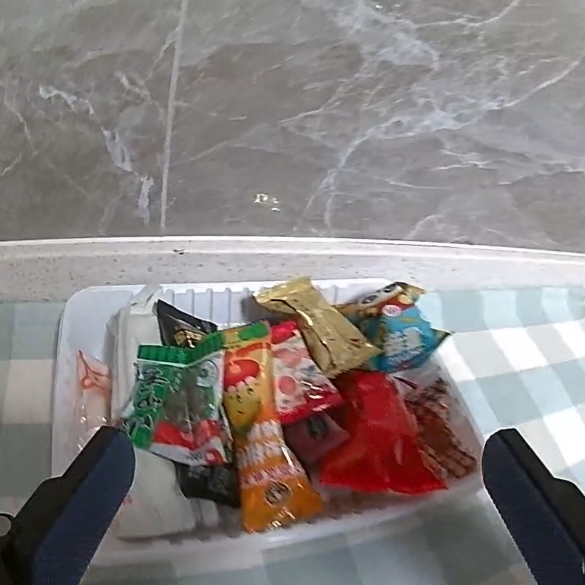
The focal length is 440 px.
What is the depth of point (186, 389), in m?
0.242
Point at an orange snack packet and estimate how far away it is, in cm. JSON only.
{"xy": [278, 496], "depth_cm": 22.1}
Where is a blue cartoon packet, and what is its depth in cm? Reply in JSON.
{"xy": [386, 316], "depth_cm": 31.1}
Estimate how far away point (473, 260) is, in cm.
40.8
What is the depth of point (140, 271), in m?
0.317
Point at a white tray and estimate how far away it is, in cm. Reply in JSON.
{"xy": [226, 303], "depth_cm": 34.0}
